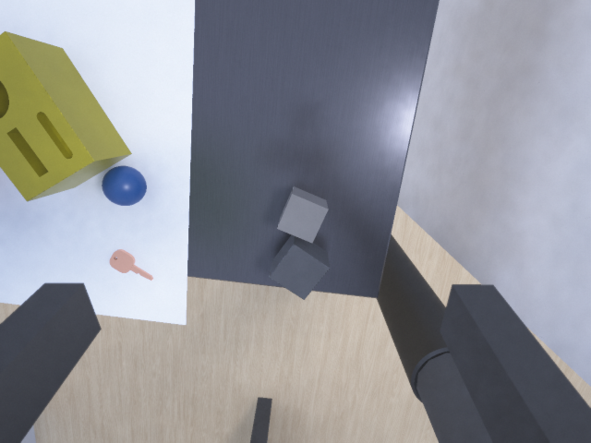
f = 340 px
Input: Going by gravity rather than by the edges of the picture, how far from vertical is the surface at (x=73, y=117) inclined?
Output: 0°
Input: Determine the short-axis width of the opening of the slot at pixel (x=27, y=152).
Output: 0.010 m
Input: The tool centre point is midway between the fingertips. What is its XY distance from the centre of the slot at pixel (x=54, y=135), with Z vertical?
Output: 0.199 m
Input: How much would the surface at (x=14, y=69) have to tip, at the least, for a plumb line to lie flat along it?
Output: 90°
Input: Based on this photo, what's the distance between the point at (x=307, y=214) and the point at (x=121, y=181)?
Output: 0.177 m
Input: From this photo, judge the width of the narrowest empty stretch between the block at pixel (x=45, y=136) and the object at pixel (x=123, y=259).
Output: 0.078 m
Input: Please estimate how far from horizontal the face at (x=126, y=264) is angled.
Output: 0°
